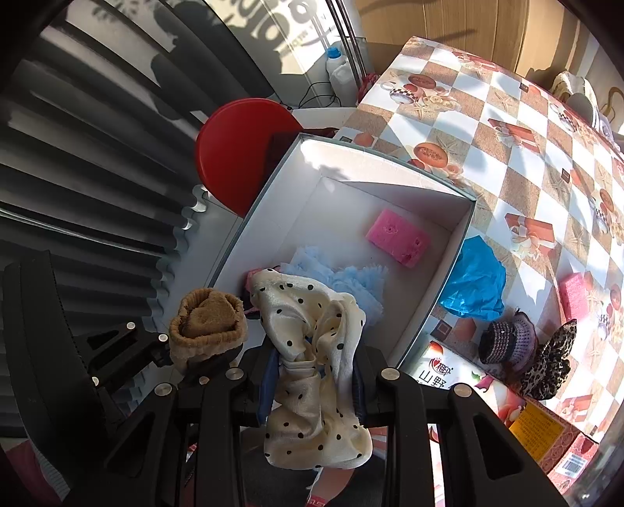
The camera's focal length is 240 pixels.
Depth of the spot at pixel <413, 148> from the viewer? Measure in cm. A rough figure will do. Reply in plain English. Looking through the camera, the spot at pixel <413, 148> is about 30 centimeters away.
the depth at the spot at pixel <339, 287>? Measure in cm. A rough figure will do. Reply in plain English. As far as I can tell, the spot at pixel <339, 287> is 26 centimeters from the camera.
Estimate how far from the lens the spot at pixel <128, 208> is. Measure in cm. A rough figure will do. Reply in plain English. The camera sees the spot at pixel <128, 208> at a depth of 77 centimeters.
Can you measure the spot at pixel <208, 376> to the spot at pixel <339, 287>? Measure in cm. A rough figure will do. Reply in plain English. The straight-line distance between the spot at pixel <208, 376> and the spot at pixel <339, 287> is 17 centimeters.
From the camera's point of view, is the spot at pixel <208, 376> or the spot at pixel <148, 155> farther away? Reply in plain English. Of the spot at pixel <148, 155> and the spot at pixel <208, 376>, the camera is farther from the spot at pixel <148, 155>.
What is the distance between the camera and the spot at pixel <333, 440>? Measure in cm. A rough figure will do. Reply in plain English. The image puts the spot at pixel <333, 440> at a depth of 9 centimeters.
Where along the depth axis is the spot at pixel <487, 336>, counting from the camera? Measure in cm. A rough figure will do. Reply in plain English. The camera sees the spot at pixel <487, 336> at a depth of 22 centimeters.
